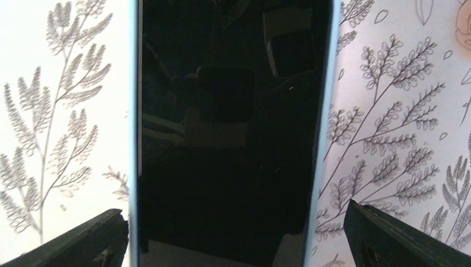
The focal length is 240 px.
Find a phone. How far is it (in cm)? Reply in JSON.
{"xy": [239, 54], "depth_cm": 9.4}
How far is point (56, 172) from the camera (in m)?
0.099
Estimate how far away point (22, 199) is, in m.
0.099
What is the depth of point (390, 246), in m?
0.073
